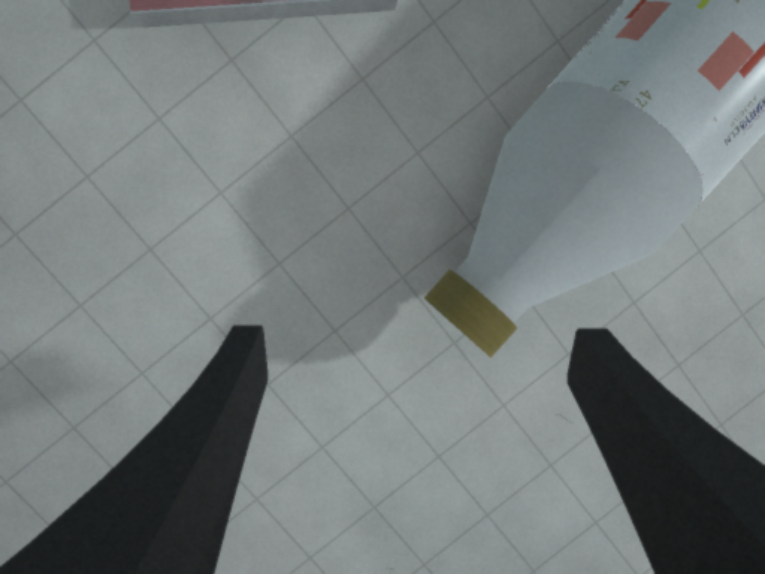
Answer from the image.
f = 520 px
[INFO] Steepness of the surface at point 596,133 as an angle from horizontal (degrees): 30
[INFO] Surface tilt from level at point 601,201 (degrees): 25
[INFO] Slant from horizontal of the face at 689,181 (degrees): 28
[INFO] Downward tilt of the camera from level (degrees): 82
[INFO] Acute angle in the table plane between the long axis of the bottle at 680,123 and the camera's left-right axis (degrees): 48
